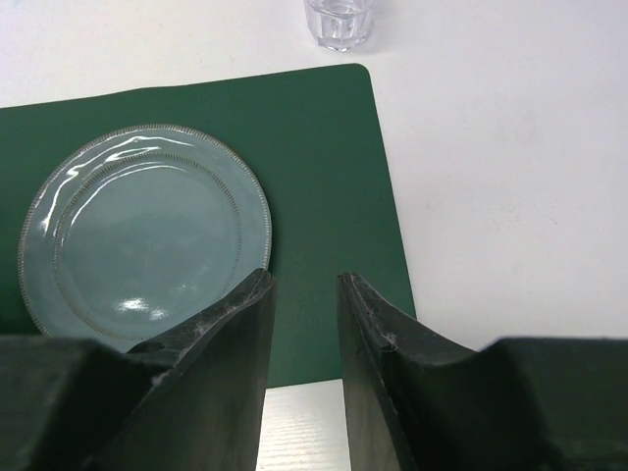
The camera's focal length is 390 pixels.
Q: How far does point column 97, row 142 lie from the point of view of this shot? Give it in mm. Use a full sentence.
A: The distance from the camera to point column 97, row 142 is 353 mm.
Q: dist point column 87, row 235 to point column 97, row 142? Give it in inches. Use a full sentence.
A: Measured in 3D, the distance from point column 87, row 235 to point column 97, row 142 is 3.4 in.
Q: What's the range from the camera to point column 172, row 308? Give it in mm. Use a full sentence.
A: In camera coordinates, point column 172, row 308 has a depth of 328 mm.
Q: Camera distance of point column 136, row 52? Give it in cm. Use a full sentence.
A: The z-distance from the camera to point column 136, row 52 is 40.0 cm.
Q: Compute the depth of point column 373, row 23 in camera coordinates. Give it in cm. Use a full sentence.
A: The depth of point column 373, row 23 is 40.4 cm.
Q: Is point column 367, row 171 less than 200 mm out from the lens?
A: no
